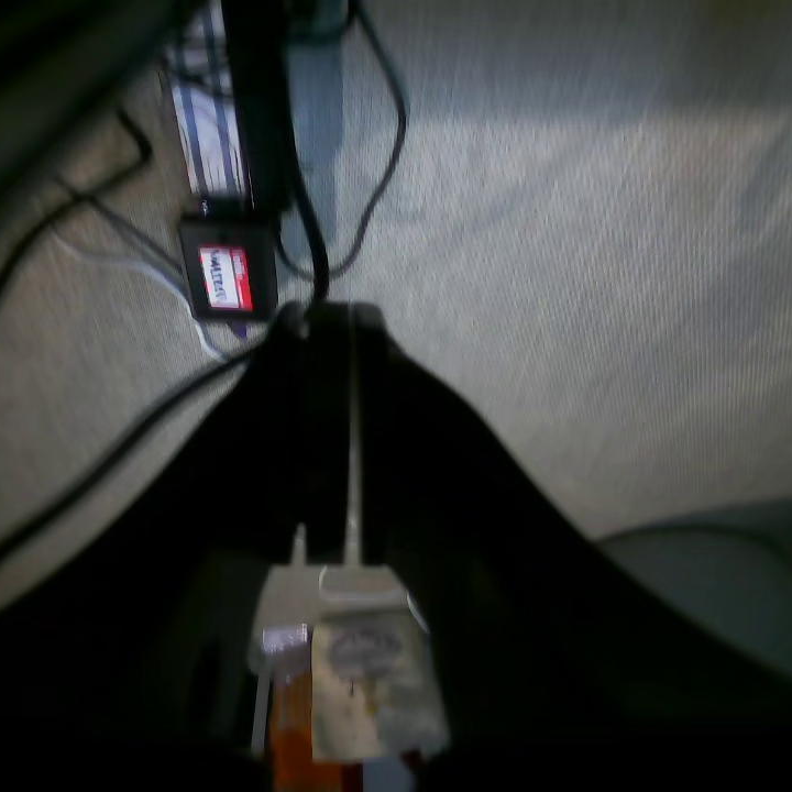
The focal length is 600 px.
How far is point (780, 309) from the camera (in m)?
0.696
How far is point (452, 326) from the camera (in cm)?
71.7
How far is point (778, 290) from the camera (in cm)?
68.1
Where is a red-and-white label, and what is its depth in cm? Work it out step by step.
Position in the image: (223, 260)
Endpoints: (221, 246), (230, 308)
Size in the image = sqrt((230 - 221)**2 + (308 - 246)**2) = 63 px
True size ~ 6.7 cm
Depth = focal length * true size / size in the image = 600 * 6.7 / 63 = 63.8 cm
